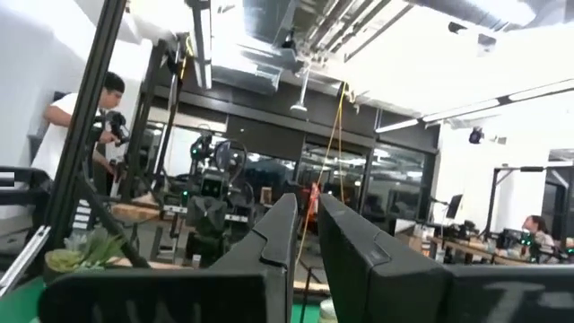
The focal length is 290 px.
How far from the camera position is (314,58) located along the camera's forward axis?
12.743 feet

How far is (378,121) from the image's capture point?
4829 mm

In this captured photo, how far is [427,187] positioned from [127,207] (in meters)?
4.533

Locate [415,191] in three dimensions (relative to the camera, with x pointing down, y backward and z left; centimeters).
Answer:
(53.0, -480.2, -214.4)

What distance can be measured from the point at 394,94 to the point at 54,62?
4.161m

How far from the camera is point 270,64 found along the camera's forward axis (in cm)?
400.5

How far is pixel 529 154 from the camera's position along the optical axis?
12.279 ft

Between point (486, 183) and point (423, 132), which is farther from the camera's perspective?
point (423, 132)

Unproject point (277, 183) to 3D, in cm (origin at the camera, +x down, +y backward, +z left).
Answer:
(37.4, -456.5, 12.0)

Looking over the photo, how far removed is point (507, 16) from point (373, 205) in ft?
10.609

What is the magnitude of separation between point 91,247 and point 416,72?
3979 millimetres

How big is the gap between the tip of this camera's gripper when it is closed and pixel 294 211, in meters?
0.021

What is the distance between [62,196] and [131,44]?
341.7 cm

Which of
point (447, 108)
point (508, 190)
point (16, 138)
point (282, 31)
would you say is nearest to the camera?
point (16, 138)

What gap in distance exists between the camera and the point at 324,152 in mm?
4688

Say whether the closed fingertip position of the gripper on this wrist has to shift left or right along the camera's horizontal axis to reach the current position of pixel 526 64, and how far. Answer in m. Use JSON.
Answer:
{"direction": "right", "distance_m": 2.507}

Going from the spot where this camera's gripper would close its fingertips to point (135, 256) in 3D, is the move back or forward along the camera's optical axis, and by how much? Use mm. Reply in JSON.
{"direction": "forward", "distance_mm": 565}

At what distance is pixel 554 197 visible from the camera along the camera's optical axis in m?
3.506

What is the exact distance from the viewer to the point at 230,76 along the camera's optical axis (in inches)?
172.69

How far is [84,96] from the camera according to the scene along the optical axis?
66.4cm

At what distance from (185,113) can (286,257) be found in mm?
4734

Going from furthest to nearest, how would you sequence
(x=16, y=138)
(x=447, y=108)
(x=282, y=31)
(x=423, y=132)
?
(x=423, y=132)
(x=447, y=108)
(x=282, y=31)
(x=16, y=138)

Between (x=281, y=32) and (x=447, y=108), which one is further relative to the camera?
(x=447, y=108)

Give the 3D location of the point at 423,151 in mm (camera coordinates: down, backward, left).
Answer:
(-137, -4909, -2329)

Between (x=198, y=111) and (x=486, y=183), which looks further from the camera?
(x=198, y=111)

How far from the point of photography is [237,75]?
14.210ft

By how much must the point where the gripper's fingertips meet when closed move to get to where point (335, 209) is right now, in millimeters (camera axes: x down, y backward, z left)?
(-3, 20, -5)
